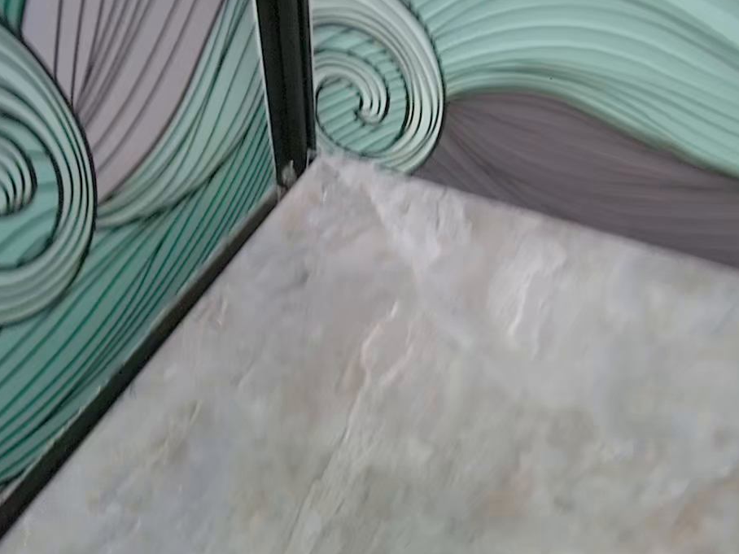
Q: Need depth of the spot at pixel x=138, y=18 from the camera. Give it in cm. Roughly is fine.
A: The spot at pixel x=138, y=18 sits about 35 cm away.
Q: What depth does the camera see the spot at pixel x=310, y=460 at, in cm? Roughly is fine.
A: Roughly 29 cm from the viewpoint.
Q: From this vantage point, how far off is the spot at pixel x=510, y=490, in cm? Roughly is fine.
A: 28 cm from the camera.
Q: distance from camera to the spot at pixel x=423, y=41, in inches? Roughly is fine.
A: About 18 in from the camera.
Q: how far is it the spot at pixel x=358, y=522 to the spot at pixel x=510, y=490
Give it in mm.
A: 83 mm
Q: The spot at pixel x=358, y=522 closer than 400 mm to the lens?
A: Yes.
